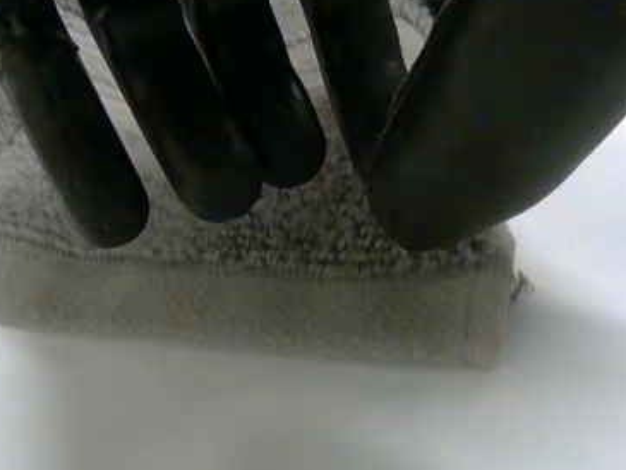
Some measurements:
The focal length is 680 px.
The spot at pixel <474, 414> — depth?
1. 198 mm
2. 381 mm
1
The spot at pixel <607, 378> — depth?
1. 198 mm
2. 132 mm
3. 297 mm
1
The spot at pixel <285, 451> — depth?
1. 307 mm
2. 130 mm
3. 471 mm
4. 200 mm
4
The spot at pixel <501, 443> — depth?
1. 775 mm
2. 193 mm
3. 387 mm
2
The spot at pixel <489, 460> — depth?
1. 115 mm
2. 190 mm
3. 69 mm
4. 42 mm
2
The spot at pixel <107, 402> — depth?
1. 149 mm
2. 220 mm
2
